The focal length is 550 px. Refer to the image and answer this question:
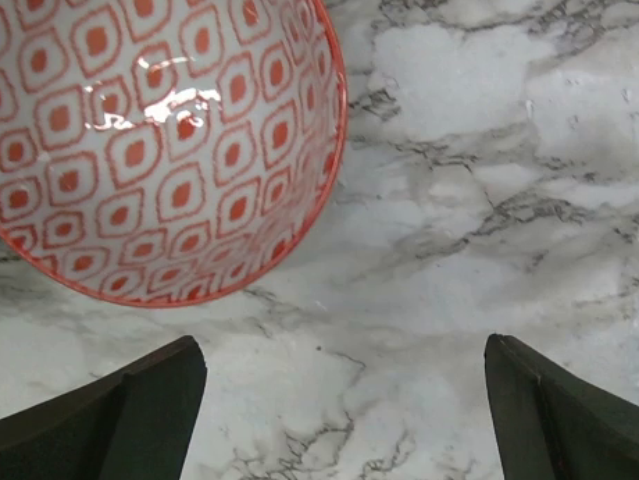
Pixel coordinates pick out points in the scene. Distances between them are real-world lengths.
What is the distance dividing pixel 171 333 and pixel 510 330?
141 millimetres

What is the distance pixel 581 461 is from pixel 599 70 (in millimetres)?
164

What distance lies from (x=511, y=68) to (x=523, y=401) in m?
0.14

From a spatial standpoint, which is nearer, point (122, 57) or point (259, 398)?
point (122, 57)

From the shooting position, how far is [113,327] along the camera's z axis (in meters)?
0.24

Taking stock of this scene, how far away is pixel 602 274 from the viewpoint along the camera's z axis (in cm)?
20.6

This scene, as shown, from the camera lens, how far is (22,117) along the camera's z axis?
7.43 inches

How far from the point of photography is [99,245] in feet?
0.62

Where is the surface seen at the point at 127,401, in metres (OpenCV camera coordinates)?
(-0.036, 0.030, 0.103)

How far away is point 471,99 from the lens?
7.99 inches

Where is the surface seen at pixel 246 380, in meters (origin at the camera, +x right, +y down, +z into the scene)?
(-0.031, 0.060, 0.233)

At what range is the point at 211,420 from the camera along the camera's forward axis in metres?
0.24

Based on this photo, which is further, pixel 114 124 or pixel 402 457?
pixel 402 457

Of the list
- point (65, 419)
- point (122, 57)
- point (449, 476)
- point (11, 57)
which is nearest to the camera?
point (65, 419)

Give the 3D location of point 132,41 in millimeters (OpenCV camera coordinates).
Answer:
(-64, -68, 200)

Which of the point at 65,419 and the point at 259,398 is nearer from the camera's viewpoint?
the point at 65,419

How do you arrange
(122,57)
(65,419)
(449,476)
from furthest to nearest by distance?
1. (449,476)
2. (122,57)
3. (65,419)

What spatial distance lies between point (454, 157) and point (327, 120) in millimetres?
64

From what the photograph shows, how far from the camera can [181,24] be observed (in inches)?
7.79

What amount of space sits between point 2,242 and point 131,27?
0.350 feet

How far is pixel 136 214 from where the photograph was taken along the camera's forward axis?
0.20 metres

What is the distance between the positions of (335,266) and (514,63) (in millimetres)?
102

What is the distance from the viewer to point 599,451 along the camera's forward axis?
0.239ft
